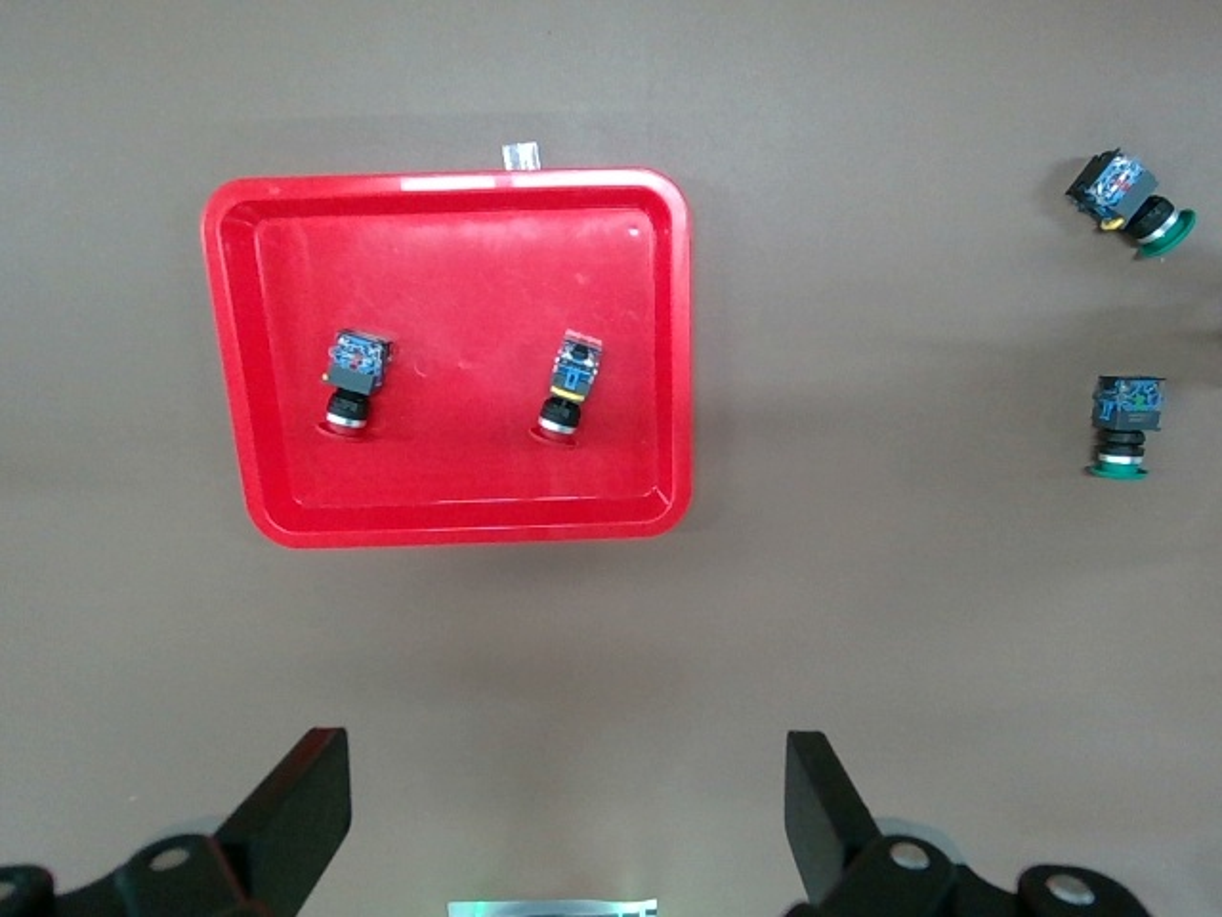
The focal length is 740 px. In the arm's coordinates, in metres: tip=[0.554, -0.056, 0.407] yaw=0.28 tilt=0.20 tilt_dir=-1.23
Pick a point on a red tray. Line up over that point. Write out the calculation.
Red tray: at (472, 268)
Spot straight below the gripper: (595, 392)
Error right in the picture ≈ -0.086 m
Error up in the picture ≈ 0.093 m
Picture right, in the arm's axes = (cos(yaw), sin(yaw)) = (cos(0.28), sin(0.28)) = (0.961, 0.276)
Picture up, in the arm's axes = (-sin(yaw), cos(yaw)) = (-0.276, 0.961)
Move = error right * picture right + error up * picture up = -0.086 * (0.961, 0.276) + 0.093 * (-0.276, 0.961) = (-0.108, 0.066) m
Goal = tip + move = (0.554, -0.056) + (-0.108, 0.066) = (0.446, 0.010) m
Distance to move = sqrt((-0.108)^2 + 0.066^2) = 0.127 m
Lined up already (within 0.02 m)? 0.127 >= 0.02, so no
